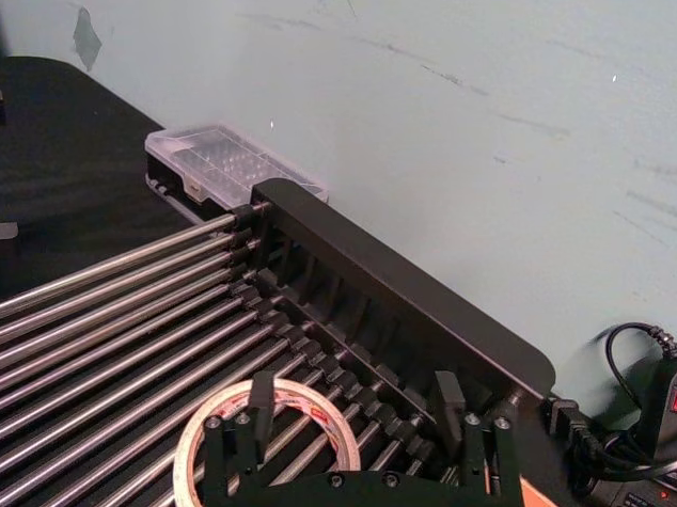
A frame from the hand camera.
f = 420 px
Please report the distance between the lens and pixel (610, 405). 29.1 cm
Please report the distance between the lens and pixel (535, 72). 24.9 cm
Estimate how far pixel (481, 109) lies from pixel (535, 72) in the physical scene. 3.9 cm
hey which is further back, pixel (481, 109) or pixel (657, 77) pixel (481, 109)
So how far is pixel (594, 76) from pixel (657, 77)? 2.9 cm
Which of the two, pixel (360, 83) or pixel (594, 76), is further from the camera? pixel (360, 83)
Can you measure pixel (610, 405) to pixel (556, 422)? 4.5 cm
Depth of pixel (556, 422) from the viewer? 28.1 cm
